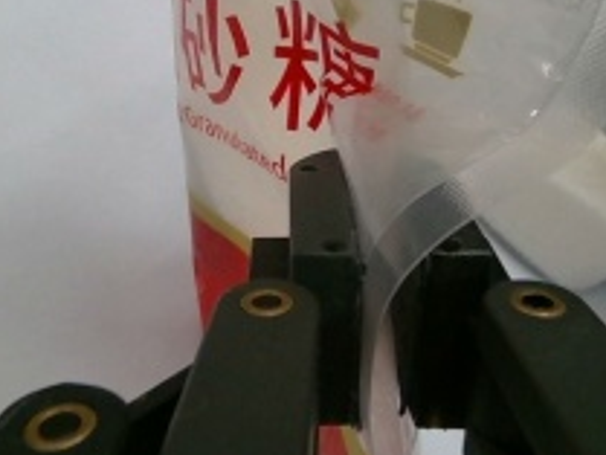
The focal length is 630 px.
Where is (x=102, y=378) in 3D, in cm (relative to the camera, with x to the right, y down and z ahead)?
(-5.4, 4.1, 17.2)

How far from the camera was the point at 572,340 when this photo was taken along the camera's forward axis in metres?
0.069

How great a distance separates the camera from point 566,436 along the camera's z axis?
0.056 metres

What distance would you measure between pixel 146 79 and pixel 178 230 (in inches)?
2.60

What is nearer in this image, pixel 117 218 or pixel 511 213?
pixel 117 218

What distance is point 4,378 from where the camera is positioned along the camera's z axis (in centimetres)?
16.3

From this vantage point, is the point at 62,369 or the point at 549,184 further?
the point at 549,184

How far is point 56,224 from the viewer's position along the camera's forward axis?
0.190 metres

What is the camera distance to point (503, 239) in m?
0.261

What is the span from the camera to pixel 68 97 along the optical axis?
0.710ft

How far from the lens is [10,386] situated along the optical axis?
162 millimetres

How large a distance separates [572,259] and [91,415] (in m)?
0.229

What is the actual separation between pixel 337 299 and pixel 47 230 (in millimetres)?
133

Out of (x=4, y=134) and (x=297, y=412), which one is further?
(x=4, y=134)

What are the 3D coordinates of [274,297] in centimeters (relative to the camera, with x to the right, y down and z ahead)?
(-0.4, 0.8, 7.7)

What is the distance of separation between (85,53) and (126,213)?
0.071m

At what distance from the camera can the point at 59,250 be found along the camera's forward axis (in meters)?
0.186
